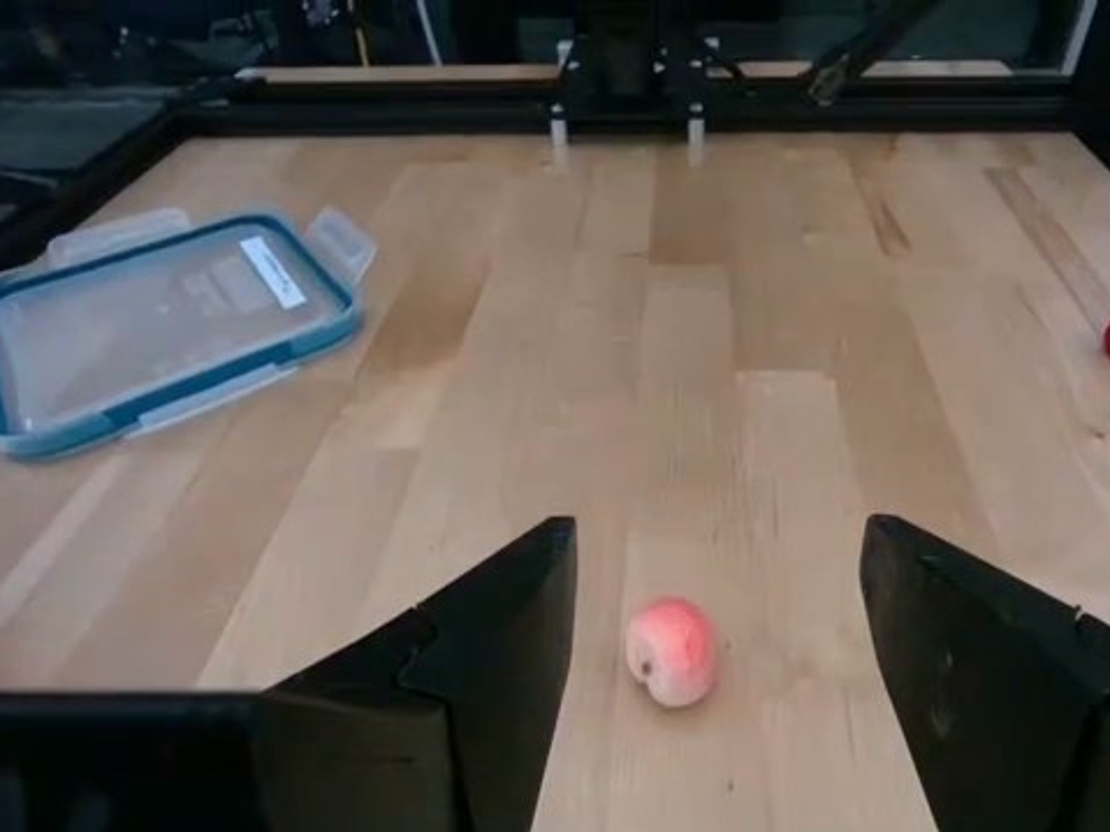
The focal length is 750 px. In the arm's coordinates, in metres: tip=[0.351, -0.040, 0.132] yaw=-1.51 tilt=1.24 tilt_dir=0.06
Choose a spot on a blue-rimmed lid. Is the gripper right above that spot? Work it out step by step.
Blue-rimmed lid: at (121, 339)
Going straight down, the gripper lands: below the image
Gap right in the image: about -0.289 m
Gap up in the image: about 0.254 m
Image right, in the arm's axes = (cos(yaw), sin(yaw)) = (cos(-1.51), sin(-1.51)) = (0.061, -0.998)
Image up, in the arm's axes = (-sin(yaw), cos(yaw)) = (0.998, 0.061)
Move = gap right * image right + gap up * image up = -0.289 * (0.061, -0.998) + 0.254 * (0.998, 0.061) = (0.236, 0.304) m
Goal = tip + move = (0.351, -0.040) + (0.236, 0.304) = (0.587, 0.264) m
Length of the move = sqrt(0.236^2 + 0.304^2) = 0.385 m
Lined up (within 0.02 m)? 0.385 >= 0.02, so no
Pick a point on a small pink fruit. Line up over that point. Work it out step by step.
Small pink fruit: at (673, 629)
Going straight down, the gripper lands: below the image
Gap right in the image: about -0.006 m
Gap up in the image: about 0.068 m
Image right, in the arm's axes = (cos(yaw), sin(yaw)) = (cos(-1.51), sin(-1.51)) = (0.061, -0.998)
Image up, in the arm's axes = (-sin(yaw), cos(yaw)) = (0.998, 0.061)
Move = gap right * image right + gap up * image up = -0.006 * (0.061, -0.998) + 0.068 * (0.998, 0.061) = (0.067, 0.010) m
Goal = tip + move = (0.351, -0.040) + (0.067, 0.010) = (0.418, -0.030) m
Length of the move = sqrt(0.067^2 + 0.010^2) = 0.068 m
Lined up to begin with (within 0.02 m)? 0.068 >= 0.02, so no
